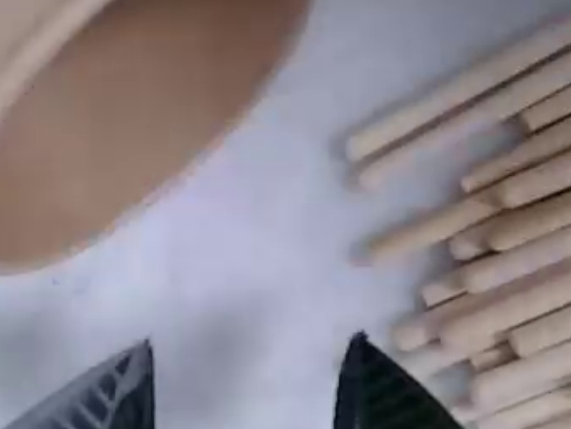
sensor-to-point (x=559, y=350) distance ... 14.7 cm.
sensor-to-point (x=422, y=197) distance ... 15.6 cm.
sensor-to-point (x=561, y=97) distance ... 14.9 cm.
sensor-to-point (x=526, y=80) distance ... 14.9 cm.
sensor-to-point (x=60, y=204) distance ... 14.0 cm.
